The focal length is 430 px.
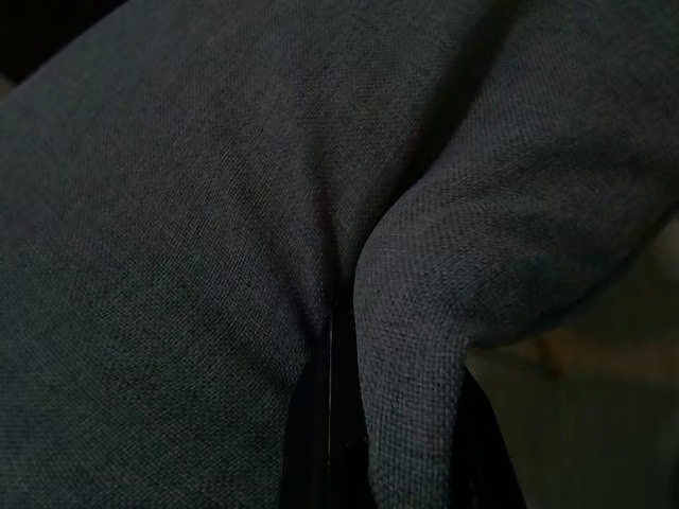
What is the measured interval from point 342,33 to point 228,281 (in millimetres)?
66

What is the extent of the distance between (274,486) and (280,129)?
7.5 cm

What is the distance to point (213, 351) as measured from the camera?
0.086 meters

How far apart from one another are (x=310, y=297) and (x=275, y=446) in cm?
3.0

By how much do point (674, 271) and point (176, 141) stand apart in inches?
40.25

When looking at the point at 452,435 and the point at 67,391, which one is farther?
the point at 67,391

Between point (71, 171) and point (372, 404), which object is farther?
point (71, 171)

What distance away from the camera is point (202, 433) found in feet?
0.266

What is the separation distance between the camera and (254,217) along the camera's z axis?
9.6 cm

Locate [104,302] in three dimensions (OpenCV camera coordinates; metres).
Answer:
(-0.050, 0.011, 0.090)

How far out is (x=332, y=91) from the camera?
0.334 ft

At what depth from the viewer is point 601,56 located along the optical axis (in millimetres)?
95

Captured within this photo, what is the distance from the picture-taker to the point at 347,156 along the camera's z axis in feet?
0.325

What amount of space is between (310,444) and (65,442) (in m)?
0.052

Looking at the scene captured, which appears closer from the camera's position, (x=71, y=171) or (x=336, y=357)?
(x=336, y=357)

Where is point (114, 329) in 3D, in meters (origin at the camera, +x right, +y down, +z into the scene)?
(-0.046, 0.016, 0.088)

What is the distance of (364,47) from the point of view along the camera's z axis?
0.339 ft

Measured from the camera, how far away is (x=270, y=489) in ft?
0.258

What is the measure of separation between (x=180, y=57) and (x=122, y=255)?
0.055m

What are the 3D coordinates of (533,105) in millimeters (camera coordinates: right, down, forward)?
(43, -32, 94)

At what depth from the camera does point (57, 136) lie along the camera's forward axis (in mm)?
111
